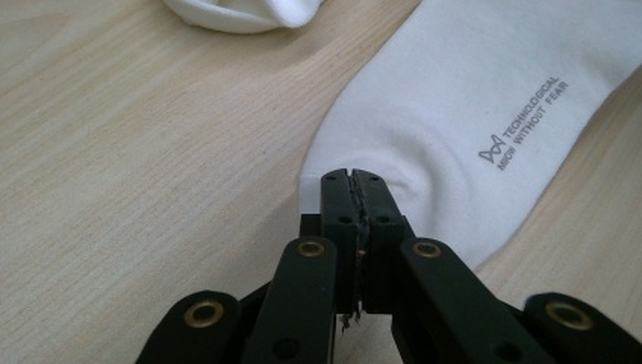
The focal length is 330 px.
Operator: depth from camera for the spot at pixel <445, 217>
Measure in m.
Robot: Roughly 0.110 m from the viewpoint.
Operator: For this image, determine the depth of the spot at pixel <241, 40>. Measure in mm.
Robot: Close to 138 mm.
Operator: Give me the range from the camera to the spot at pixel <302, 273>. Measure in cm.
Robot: Close to 6.2 cm.
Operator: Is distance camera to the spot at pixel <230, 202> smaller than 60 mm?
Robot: No
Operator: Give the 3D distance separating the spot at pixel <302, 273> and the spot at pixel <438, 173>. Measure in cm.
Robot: 6.6 cm
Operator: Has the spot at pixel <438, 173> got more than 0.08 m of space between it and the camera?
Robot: Yes
